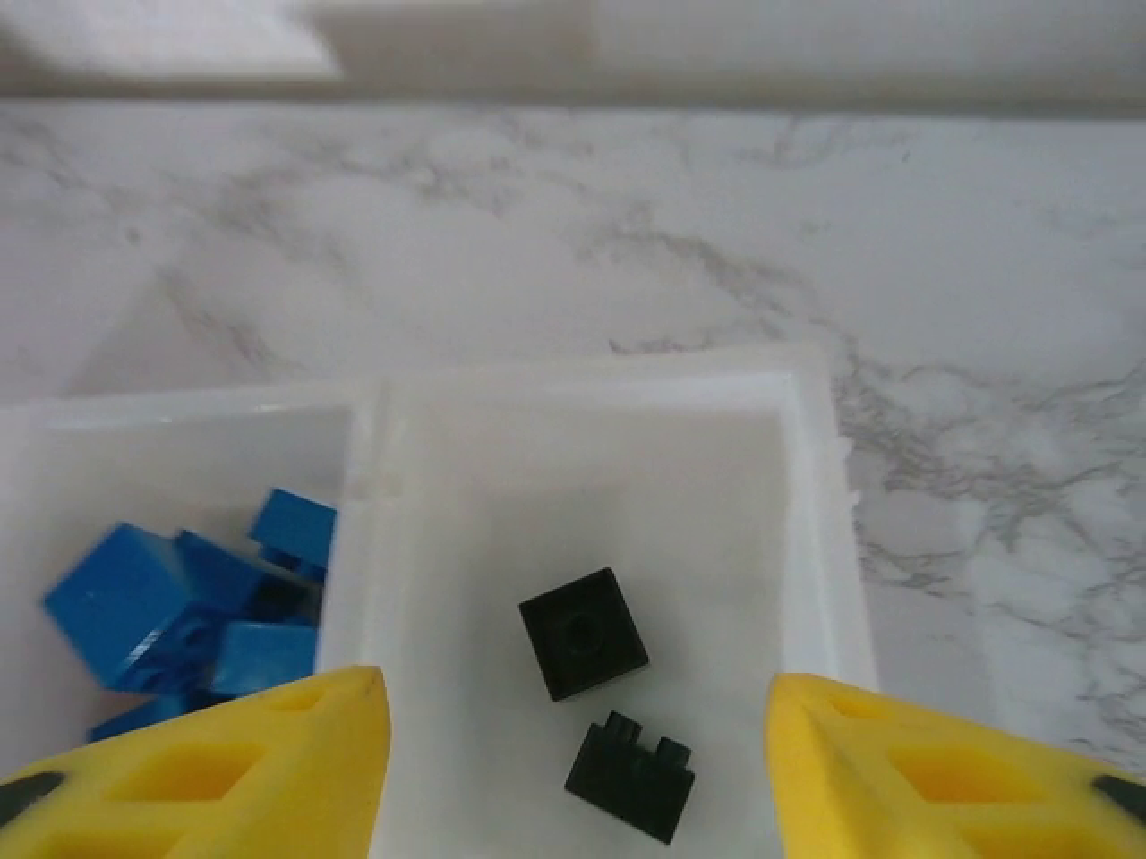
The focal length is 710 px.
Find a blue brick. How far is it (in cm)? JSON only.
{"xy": [129, 609], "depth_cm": 20.0}
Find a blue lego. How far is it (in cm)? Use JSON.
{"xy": [292, 528], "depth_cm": 23.5}
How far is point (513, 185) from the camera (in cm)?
32.9
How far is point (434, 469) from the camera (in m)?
0.195
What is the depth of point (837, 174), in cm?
30.4
